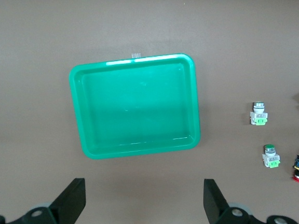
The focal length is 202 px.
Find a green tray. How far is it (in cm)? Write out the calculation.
Pixel: (135, 105)
Edges: (74, 111), (197, 97)
Apparent size = √((197 - 74)² + (111 - 97)²) = 124 px
Real size ≈ 33.2 cm
Distance = focal length × real size / apparent size = 202 × 33.2 / 124 = 54.1 cm
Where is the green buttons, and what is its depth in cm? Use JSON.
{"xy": [259, 114], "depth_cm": 55.8}
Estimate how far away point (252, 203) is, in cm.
63.3
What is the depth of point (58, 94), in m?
0.560
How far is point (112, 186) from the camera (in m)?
0.612
